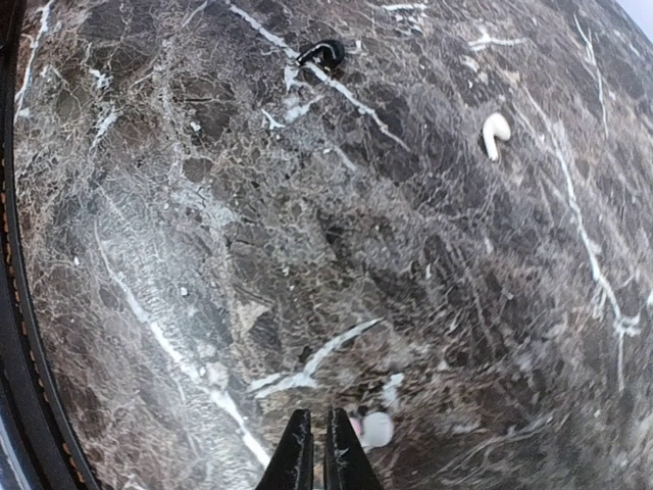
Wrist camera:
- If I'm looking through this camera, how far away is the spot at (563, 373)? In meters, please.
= 0.162
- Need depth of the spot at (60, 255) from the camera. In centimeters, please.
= 16.7
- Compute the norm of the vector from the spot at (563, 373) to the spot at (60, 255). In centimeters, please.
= 30.5
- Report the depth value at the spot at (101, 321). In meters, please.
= 0.160
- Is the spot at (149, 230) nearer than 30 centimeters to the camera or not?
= yep
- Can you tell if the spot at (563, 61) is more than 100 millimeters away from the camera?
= yep
